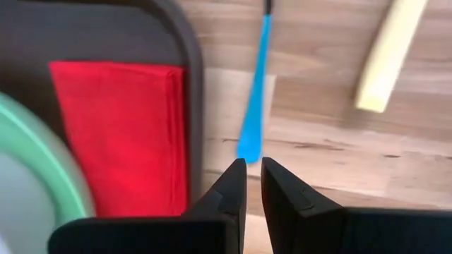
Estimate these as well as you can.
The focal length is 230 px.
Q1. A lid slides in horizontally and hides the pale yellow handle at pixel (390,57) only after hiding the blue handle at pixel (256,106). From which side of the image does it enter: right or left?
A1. left

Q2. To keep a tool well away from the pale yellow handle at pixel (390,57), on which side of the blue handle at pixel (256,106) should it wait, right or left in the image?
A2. left

